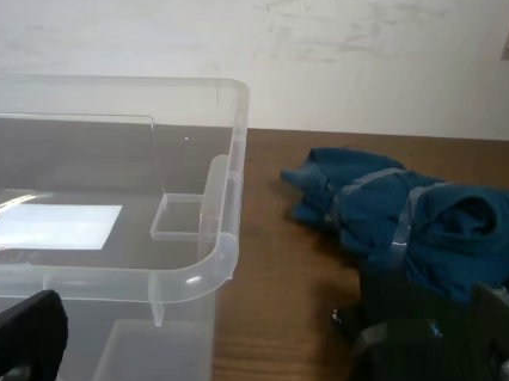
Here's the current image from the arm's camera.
### What side-to-side motion aligns the claw with the container seen at <57, 180>? Use a full sentence.
Measured left/right from the fingertips, the container seen at <57, 180> sits 21.9 cm left.

### Distance the end effector must still advance to draw even with the container seen at <57, 180>? Use a full sentence.
For the fingertips to be even with the container seen at <57, 180>, the arm must advance 31.8 cm.

